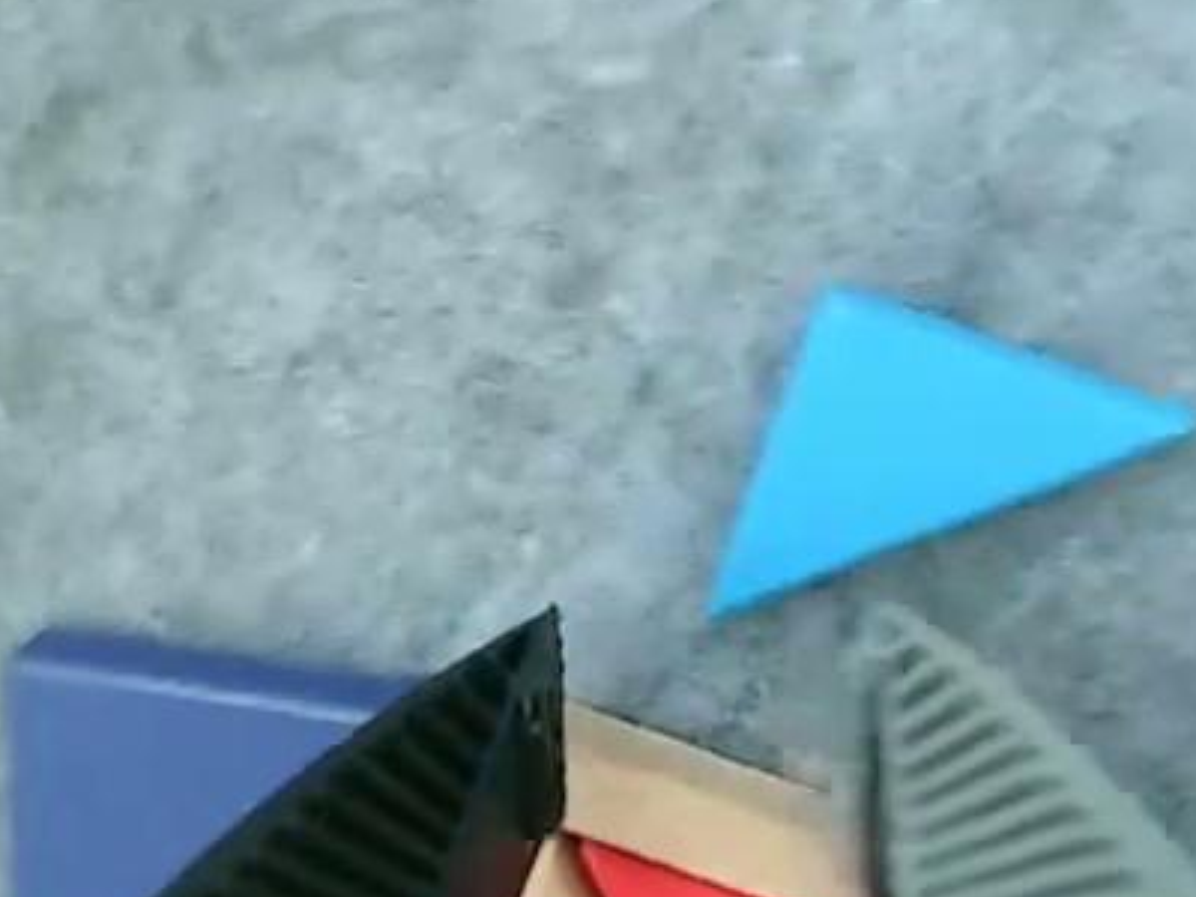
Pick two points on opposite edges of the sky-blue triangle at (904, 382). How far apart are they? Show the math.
Real size ≈ 2.2 cm
Endpoints: (872, 296), (958, 526)
Size in pixels = √((958 − 872)² + (526 − 296)²) = 246 px
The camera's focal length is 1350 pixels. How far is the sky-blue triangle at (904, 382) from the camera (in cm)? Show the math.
Distance from the camera = focal length × real size ÷ size in pixels = 1350 × 2.2 ÷ 246 = 12.1 cm
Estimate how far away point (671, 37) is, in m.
0.120
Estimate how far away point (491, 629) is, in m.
0.141
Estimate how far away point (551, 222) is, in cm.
12.6
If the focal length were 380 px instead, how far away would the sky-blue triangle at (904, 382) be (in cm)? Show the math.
Distance from the camera = focal length × real size ÷ size in pixels = 380 × 2.2 ÷ 246 = 3.4 cm
